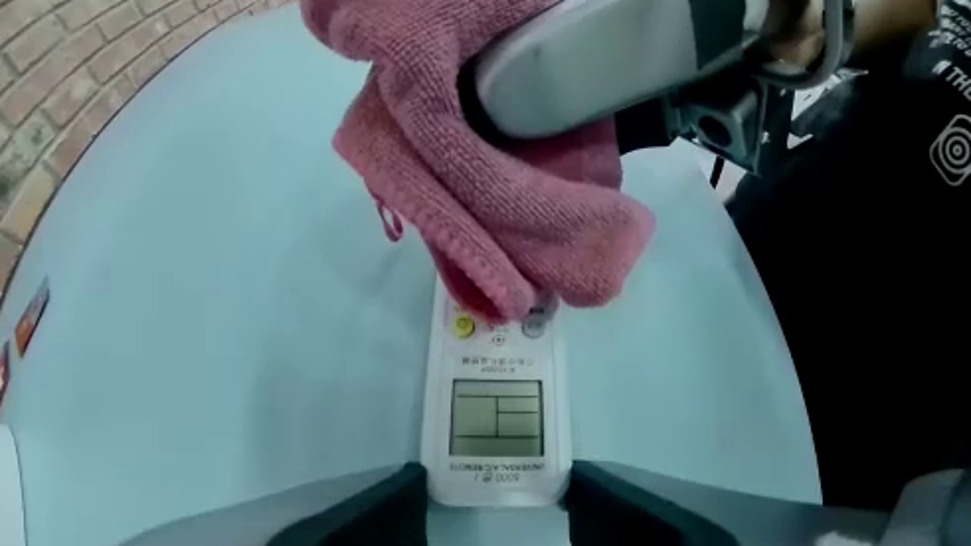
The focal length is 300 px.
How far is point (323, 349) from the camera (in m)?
0.116
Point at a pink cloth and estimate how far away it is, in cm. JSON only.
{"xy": [519, 226], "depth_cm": 9.6}
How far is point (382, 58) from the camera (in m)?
0.061
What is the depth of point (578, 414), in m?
0.113
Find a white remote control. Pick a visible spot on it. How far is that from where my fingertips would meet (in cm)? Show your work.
Where the fingertips would meet: pixel (516, 453), depth ≈ 11.0 cm
White remote control: pixel (497, 398), depth ≈ 7.5 cm
Forward = object depth - fingertip depth = 7.5 - 11.0 = -3.5 cm
Right of the fingertips ≈ -0.8 cm
Down from the fingertips ≈ -3.2 cm
Straight-line distance = √(forward² + right² + down²) = √((-3.5)² + (-0.8)² + (-3.2)²) = 4.8 cm
